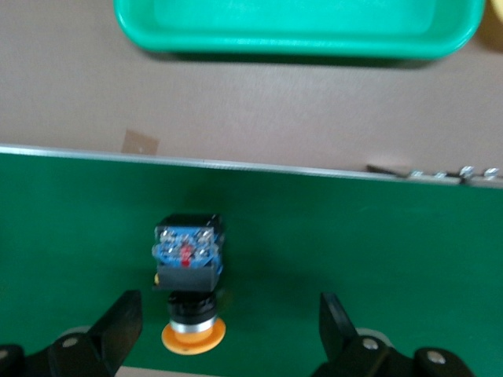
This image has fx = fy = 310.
1. Figure out the distance from the fingertips to the green tray at (425,29). Round it. Reply in plain English.
The gap from the gripper tips to the green tray at (425,29) is around 23 cm.
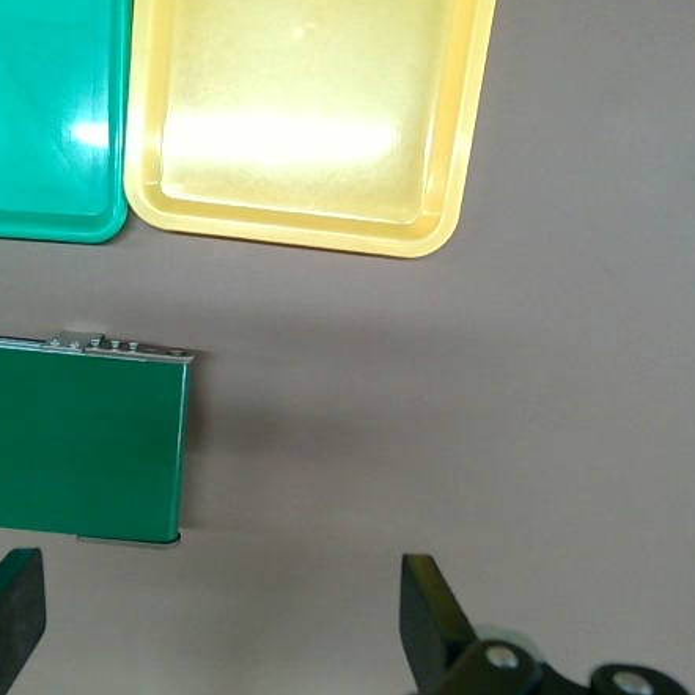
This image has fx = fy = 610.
2. Figure out the distance from the fingertips to the green tray at (55,434). Round it. Reply in plain English.
The gap from the gripper tips to the green tray at (55,434) is around 34 cm.
